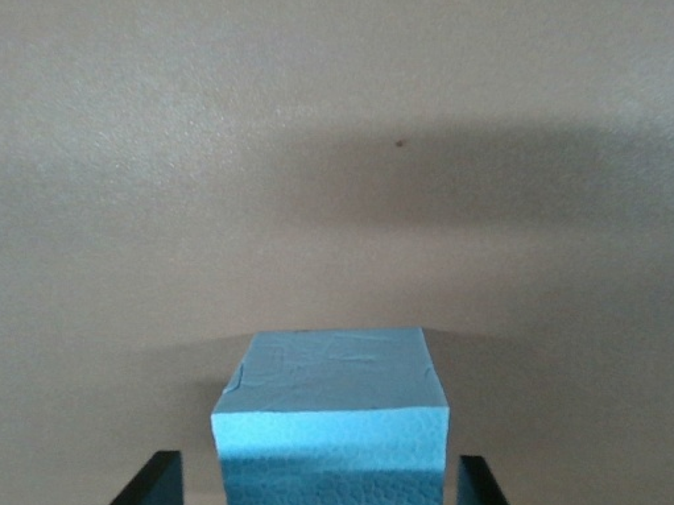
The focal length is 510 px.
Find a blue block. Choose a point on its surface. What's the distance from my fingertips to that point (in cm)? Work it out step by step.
Where the fingertips would meet: pixel (320, 489), depth ≈ 16.4 cm
Blue block: pixel (329, 421), depth ≈ 12.2 cm
Ahead = object depth − fingertip depth = 12.2 − 16.4 = -4.2 cm
Right of the fingertips ≈ 0.5 cm
Down from the fingertips ≈ -3.2 cm
Total distance = √(ahead² + right² + down²) = √((-4.2)² + 0.5² + (-3.2)²) = 5.3 cm
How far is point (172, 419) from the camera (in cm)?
18.9
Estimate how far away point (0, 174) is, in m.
0.167
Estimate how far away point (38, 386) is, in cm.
18.6
